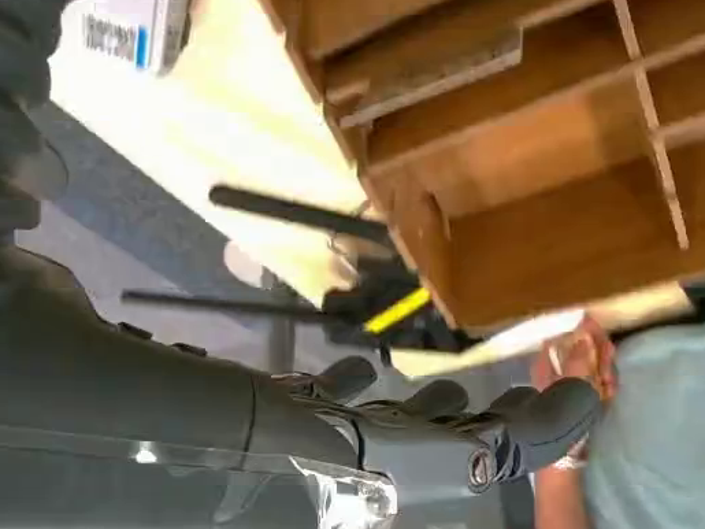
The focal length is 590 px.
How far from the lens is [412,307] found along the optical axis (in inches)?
15.65

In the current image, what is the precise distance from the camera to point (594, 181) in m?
0.263

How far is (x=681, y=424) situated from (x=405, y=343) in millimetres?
240

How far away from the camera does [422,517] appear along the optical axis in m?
1.096

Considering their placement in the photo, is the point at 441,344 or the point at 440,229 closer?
the point at 440,229

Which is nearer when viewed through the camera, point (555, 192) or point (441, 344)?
point (555, 192)

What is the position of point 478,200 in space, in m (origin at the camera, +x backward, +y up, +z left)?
(-0.286, 0.031, -0.062)

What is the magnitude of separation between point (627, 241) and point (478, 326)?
75 millimetres

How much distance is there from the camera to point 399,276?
39.5 centimetres

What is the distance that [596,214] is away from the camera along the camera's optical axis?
0.256 metres

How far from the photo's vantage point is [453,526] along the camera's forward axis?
1.072 m

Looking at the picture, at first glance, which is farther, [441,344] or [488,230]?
[441,344]

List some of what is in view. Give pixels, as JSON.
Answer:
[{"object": "small pale card", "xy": [568, 357]}]

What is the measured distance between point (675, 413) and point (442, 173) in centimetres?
34.2

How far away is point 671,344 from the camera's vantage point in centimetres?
48.5

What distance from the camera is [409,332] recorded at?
0.444 metres

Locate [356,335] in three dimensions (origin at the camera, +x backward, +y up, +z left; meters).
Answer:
(-0.440, -0.051, -0.005)

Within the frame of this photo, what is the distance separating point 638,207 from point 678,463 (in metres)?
0.309
